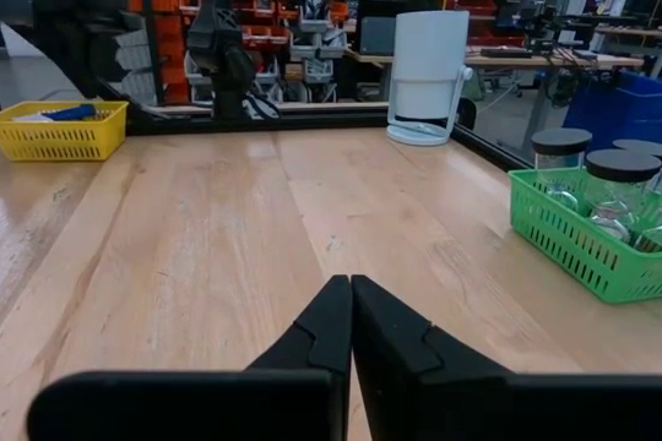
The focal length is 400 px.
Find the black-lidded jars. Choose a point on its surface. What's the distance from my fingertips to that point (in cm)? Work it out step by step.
Where the fingertips would meet: at (349, 290), depth ≈ 10.9 cm
Black-lidded jars: at (619, 165), depth ≈ 29.1 cm
Forward = object depth - fingertip depth = 29.1 - 10.9 = 18.2 cm
Right of the fingertips ≈ 21.7 cm
Down from the fingertips ≈ -6.0 cm
Total distance = sqrt(forward^2 + right^2 + down^2) = sqrt(18.2^2 + 21.7^2 + (-6.0)^2) = 29.0 cm
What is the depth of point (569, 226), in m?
0.33
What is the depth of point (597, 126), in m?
2.54
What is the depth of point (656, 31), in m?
3.96
